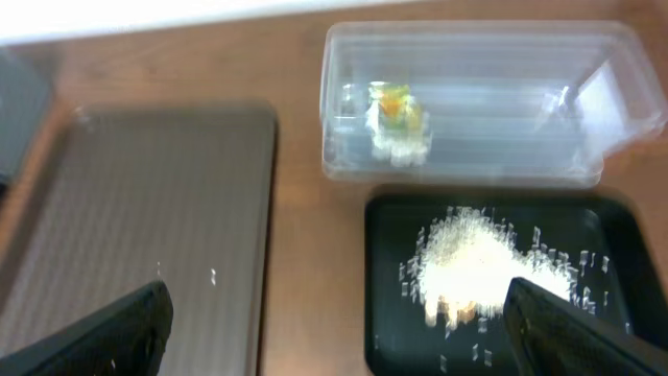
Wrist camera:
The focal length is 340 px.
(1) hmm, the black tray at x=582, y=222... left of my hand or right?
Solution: Right.
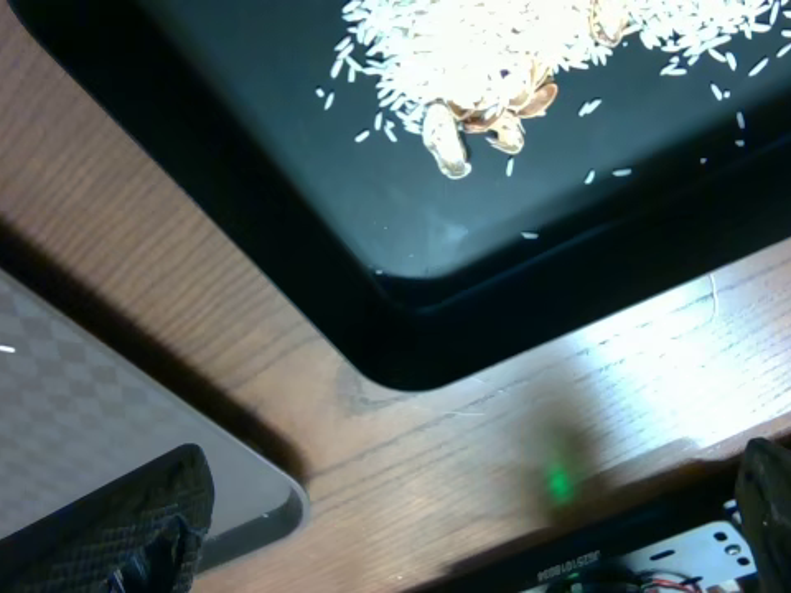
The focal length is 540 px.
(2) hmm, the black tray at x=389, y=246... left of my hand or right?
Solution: Left.
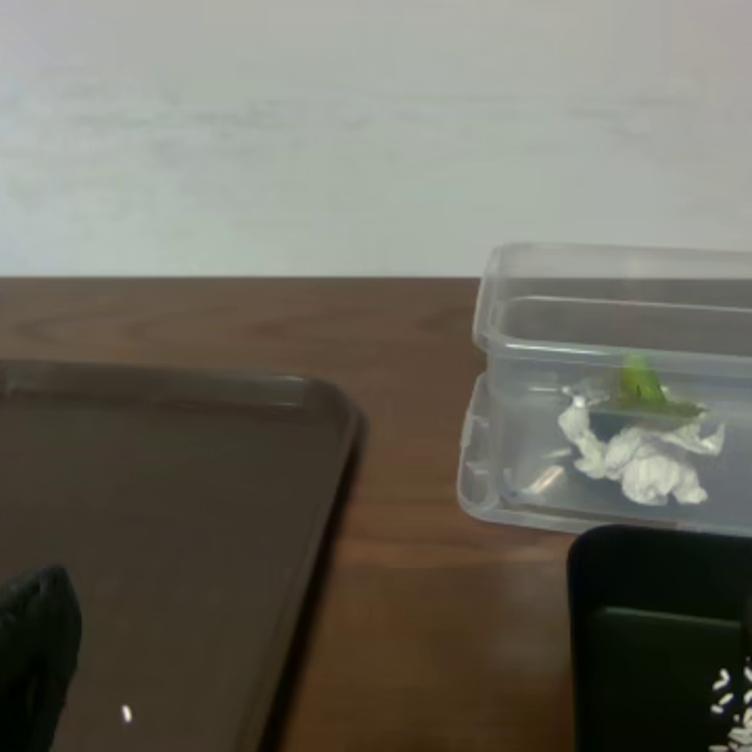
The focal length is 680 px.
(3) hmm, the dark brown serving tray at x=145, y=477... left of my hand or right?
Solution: Left.
